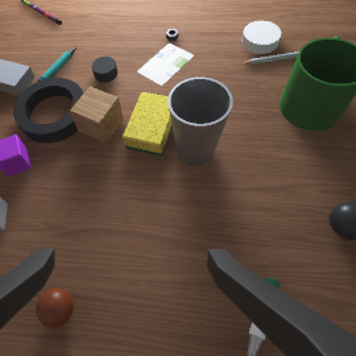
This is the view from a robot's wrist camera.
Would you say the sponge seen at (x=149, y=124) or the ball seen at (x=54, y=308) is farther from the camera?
The farther one is the sponge.
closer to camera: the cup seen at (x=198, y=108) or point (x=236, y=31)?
the cup seen at (x=198, y=108)
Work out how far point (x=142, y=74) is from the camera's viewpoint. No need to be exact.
I'd say 54 cm.
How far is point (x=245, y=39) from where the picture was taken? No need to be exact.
Maybe 56 cm.
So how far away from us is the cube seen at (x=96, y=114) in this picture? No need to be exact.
About 44 cm.
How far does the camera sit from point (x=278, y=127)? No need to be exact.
49 cm or so.
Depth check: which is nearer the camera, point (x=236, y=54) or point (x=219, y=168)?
Point (x=219, y=168) is closer.
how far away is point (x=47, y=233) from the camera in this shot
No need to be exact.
Its depth is about 41 cm.
